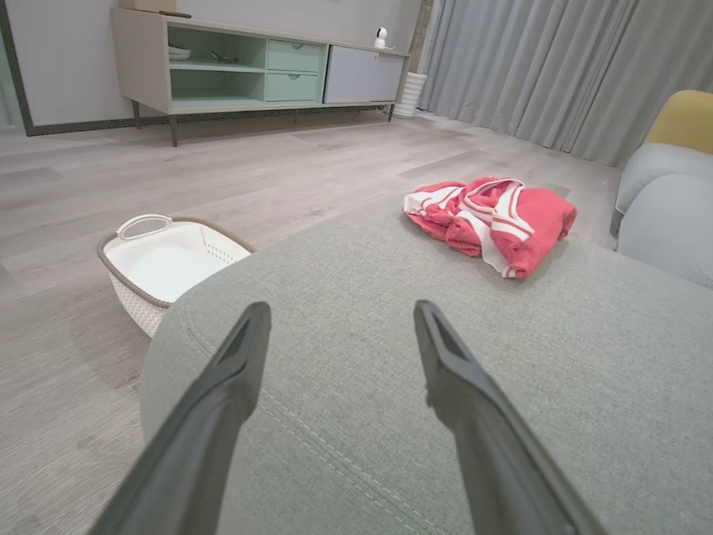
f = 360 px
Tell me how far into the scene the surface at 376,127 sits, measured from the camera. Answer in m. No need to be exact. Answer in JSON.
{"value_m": 2.8}
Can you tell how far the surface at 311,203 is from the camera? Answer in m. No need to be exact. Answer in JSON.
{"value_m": 1.4}
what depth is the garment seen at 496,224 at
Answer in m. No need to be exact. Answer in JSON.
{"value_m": 0.4}
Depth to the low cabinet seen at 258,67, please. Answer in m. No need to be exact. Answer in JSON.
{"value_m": 1.9}
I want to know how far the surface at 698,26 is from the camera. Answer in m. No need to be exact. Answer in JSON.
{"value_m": 2.6}
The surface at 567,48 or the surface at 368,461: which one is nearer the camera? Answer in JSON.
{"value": "surface at 368,461"}
